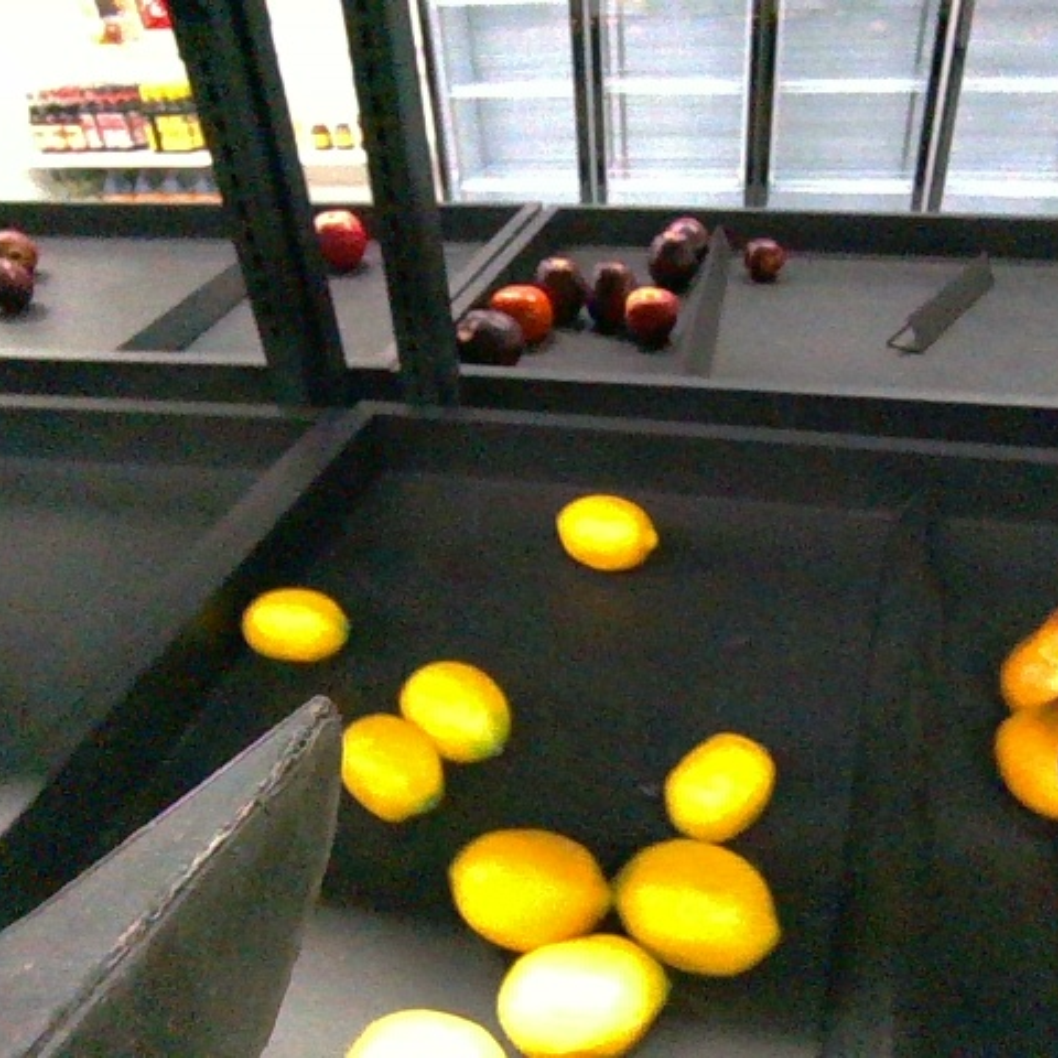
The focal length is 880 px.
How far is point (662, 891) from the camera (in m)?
0.481
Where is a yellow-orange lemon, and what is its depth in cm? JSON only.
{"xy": [605, 532], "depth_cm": 79.1}
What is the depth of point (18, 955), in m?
0.062
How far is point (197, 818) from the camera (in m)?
0.077
